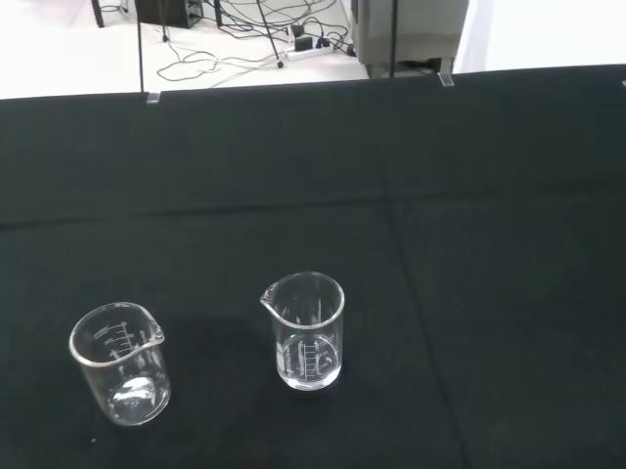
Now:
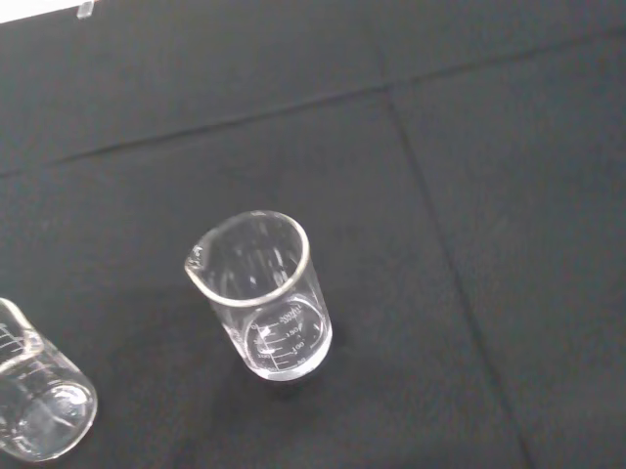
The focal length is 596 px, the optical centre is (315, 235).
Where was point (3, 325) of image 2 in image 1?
[125, 324]
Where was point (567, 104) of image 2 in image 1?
[513, 234]
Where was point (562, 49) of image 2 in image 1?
[513, 195]
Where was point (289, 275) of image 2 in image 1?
[324, 318]
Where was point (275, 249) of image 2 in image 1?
[319, 300]
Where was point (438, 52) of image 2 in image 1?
[427, 181]
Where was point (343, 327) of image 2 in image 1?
[348, 363]
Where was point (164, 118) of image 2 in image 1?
[220, 196]
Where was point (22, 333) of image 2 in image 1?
[149, 329]
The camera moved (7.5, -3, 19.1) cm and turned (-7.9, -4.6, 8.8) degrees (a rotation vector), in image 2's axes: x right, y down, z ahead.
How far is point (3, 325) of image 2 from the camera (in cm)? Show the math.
Match in image 1: (125, 324)
Lens distortion: small
With the camera's turn undone = (125, 324) rotated by (7.9, 4.6, -8.8) degrees = (188, 264)
Shift in x = 188 - 3 = 185 px
Pixels from centre = 188 - 315 = -127 px
Depth = (focal length * move right - pixels from centre * move ahead) / shift = (596 * 7.5 - (-127) * 19.1) / 185 = (4470 - (-2425.7)) / 185 = 6895.7 / 185 = 37.3 cm
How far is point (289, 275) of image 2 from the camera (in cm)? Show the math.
Match in image 1: (324, 318)
Lens distortion: small
With the camera's turn undone = (324, 318) rotated by (7.9, 4.6, -8.8) degrees = (378, 230)
Shift in x = 378 - 289 = 89 px
Pixels from centre = 378 - 315 = 63 px
Depth = (focal length * move right - pixels from centre * move ahead) / shift = (596 * 7.5 - 63 * 19.1) / 89 = (4470 - 1203.3) / 89 = 3266.7 / 89 = 36.7 cm
